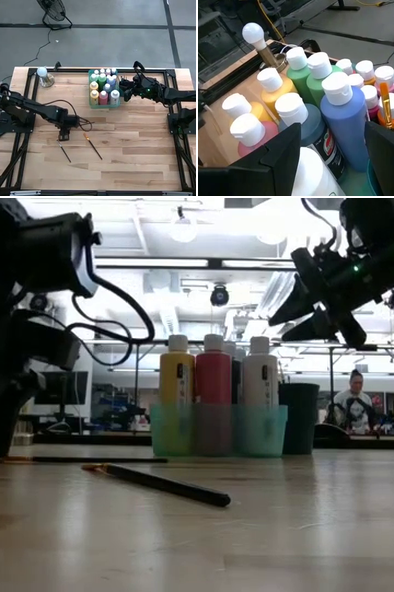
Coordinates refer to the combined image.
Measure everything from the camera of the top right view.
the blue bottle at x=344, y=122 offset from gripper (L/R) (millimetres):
right 15
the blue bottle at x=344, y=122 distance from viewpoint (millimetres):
181
